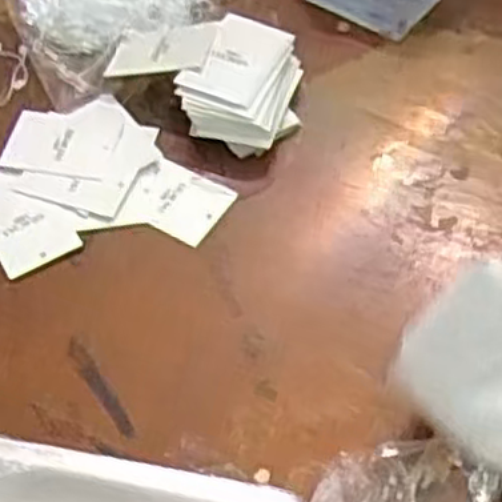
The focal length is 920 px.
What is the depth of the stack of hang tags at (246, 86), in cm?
75.3
